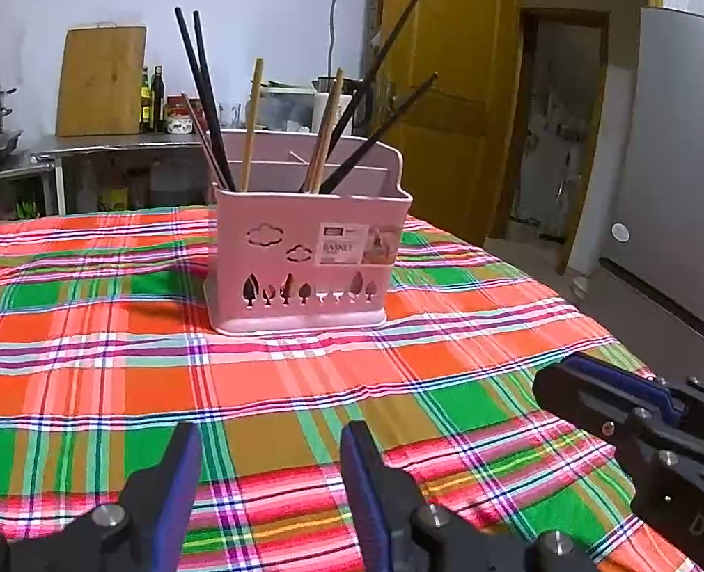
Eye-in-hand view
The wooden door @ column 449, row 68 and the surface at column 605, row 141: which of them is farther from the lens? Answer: The surface at column 605, row 141 sits farther back.
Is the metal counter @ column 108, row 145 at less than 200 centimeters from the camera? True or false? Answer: true
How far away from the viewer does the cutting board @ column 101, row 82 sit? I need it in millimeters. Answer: I'd estimate 1251 millimeters.
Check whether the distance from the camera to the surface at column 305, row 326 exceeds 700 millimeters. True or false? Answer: false
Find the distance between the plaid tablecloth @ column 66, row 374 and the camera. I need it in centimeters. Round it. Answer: It's about 22 centimeters away.
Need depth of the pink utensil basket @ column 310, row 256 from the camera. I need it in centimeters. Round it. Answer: It's roughly 31 centimeters from the lens.
